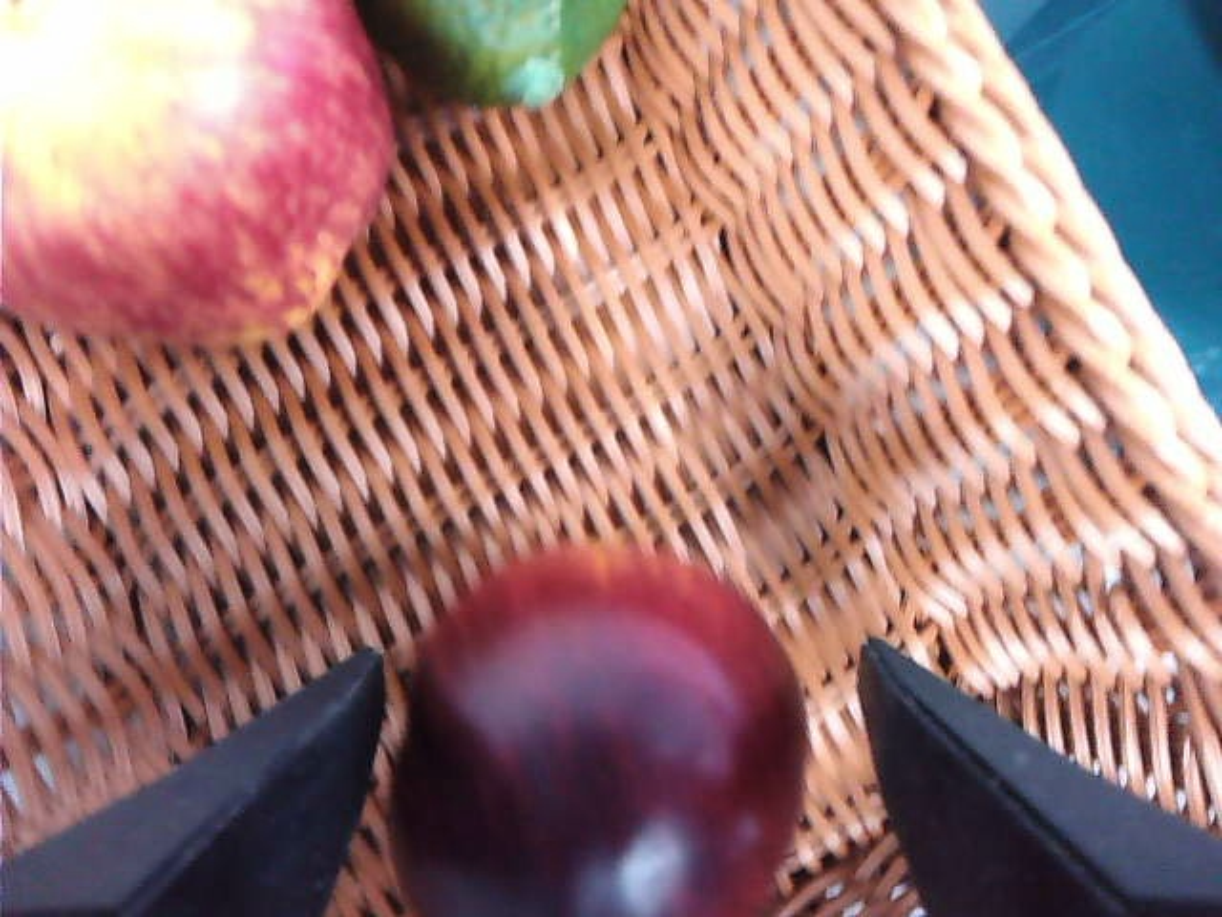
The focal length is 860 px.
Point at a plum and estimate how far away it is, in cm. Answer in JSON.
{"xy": [596, 738], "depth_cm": 10.6}
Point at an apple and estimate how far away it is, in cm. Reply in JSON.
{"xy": [182, 163], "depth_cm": 10.8}
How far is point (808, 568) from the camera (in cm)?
16.8
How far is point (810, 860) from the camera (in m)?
0.164
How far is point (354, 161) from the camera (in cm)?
12.8
